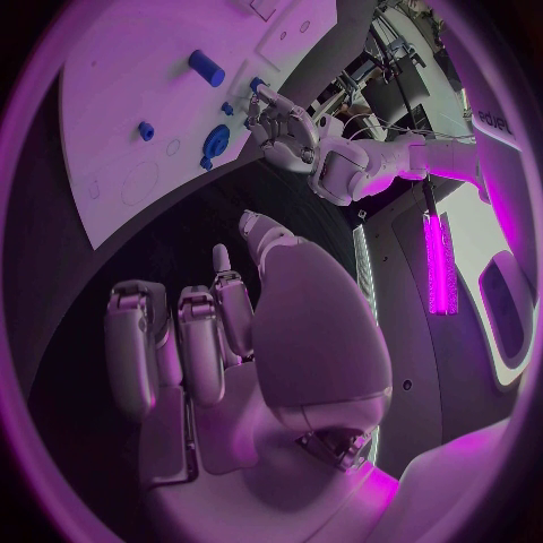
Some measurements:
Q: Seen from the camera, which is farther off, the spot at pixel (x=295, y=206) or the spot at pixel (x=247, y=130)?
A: spot at pixel (x=295, y=206)
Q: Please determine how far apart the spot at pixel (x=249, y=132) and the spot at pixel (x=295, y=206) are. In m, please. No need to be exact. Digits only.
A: 1.2
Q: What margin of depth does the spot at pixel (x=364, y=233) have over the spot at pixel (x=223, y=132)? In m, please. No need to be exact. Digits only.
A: 2.2
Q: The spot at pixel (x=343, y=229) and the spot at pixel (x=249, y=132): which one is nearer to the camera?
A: spot at pixel (x=249, y=132)
